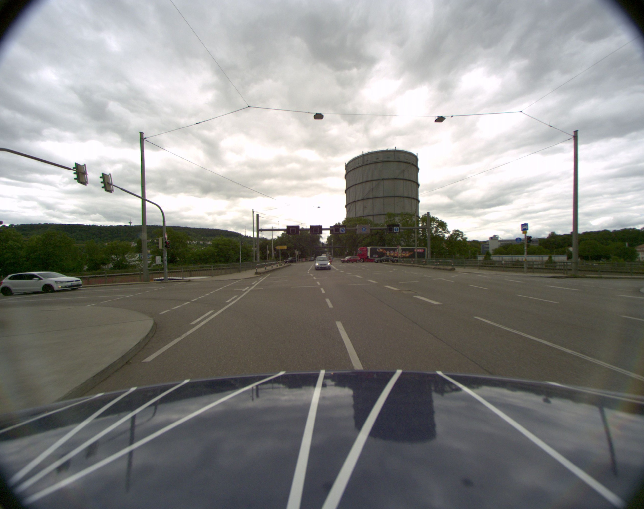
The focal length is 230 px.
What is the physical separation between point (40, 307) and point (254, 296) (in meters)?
9.16

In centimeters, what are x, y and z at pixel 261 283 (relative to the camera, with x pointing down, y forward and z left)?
(179, 1498, 405)

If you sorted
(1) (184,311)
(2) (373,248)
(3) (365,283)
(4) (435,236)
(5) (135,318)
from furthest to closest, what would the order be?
(4) (435,236) → (2) (373,248) → (3) (365,283) → (1) (184,311) → (5) (135,318)

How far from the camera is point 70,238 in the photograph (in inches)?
2348

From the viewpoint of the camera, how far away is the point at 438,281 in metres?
13.9

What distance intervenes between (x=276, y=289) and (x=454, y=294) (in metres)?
8.32

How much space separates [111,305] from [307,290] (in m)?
8.31

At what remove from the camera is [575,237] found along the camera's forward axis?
18.5 m

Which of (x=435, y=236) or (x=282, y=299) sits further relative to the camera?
(x=435, y=236)

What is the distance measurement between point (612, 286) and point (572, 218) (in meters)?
9.45

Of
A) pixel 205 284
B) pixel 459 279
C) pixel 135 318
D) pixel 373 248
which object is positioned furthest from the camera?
pixel 373 248

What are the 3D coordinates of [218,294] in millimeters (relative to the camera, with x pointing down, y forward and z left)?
(1858, 11126, 5172)

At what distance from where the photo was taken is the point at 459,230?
60613 mm

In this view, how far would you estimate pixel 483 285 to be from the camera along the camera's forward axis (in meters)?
12.0

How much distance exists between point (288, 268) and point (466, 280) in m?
23.0

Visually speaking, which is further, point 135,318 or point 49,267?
point 49,267

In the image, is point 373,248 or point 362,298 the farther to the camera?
point 373,248

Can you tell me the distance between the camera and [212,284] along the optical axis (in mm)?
15674

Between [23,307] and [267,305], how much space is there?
11539 millimetres

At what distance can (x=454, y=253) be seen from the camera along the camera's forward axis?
2388 inches

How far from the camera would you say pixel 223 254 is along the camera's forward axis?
65.0m

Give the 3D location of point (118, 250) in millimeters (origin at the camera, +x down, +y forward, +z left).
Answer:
(-1685, 59243, 53641)

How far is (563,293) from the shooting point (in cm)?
948
